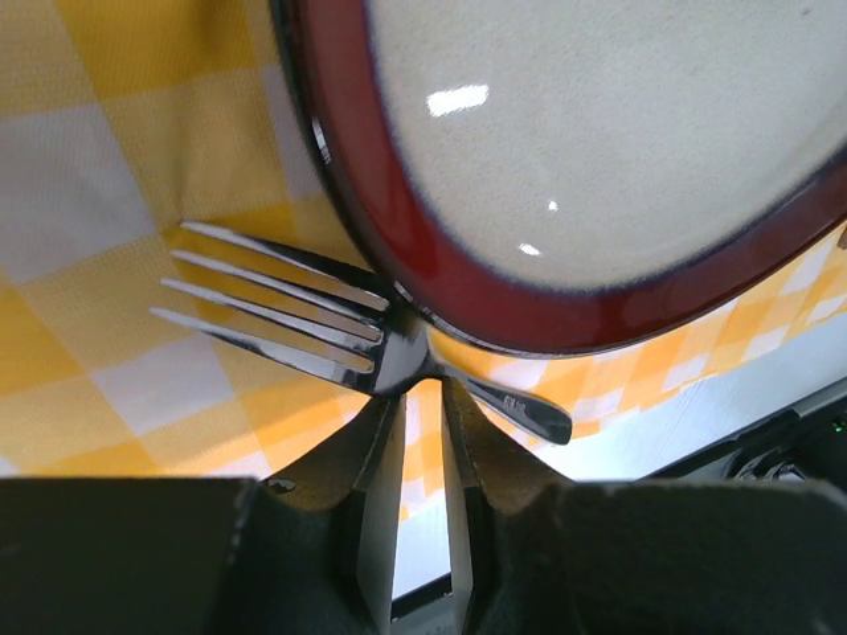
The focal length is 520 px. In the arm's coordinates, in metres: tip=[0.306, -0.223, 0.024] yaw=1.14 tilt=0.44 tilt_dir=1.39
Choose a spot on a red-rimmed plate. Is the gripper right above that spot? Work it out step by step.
Red-rimmed plate: pixel (606, 291)
Where the gripper would land: (420, 385)
Error right in the image ≈ 0.061 m
Error up in the image ≈ 0.015 m
Image right, in the arm's axes = (cos(yaw), sin(yaw)) = (cos(1.14), sin(1.14)) = (0.418, 0.909)
Image up, in the arm's axes = (-sin(yaw), cos(yaw)) = (-0.909, 0.418)
Move = error right × image right + error up × image up = 0.061 × (0.418, 0.909) + 0.015 × (-0.909, 0.418) = (0.012, 0.062) m
Target = tip + move = (0.306, -0.223) + (0.012, 0.062) = (0.318, -0.161) m
Length of the move = √(0.012² + 0.062²) = 0.063 m
Lined up (within 0.02 m)? 0.063 ≥ 0.02, so no
